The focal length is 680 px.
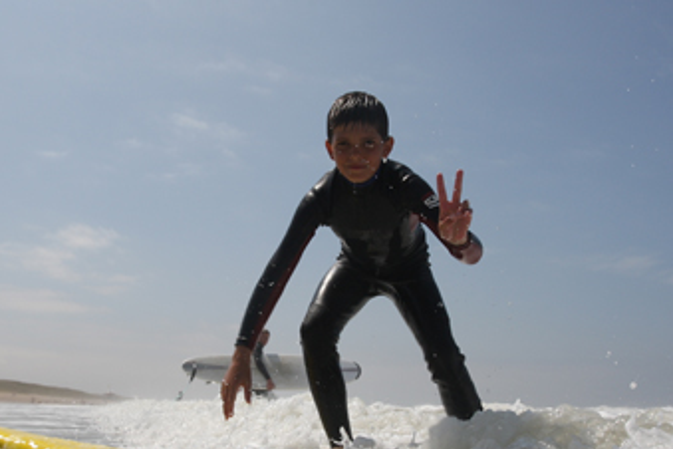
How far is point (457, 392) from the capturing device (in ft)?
12.0

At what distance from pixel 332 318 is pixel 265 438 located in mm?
3032

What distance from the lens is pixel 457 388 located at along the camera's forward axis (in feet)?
12.0

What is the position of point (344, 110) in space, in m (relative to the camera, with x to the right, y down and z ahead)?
(0.03, -0.57, 3.50)

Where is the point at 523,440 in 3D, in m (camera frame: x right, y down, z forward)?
(0.93, 1.08, 3.40)

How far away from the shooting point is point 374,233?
144 inches

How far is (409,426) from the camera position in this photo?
6.37m

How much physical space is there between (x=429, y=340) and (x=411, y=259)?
0.46 m

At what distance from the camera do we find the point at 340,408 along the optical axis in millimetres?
3630

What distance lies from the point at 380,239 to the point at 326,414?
39.0 inches

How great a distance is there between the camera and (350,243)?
3.77 m

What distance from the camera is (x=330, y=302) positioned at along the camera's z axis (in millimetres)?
3782

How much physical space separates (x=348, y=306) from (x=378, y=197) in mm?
659

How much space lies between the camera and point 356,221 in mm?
3643

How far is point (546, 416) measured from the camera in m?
3.61

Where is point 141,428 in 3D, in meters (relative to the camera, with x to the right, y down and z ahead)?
(-3.47, 3.62, 11.65)

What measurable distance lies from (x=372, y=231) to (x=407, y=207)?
23 cm
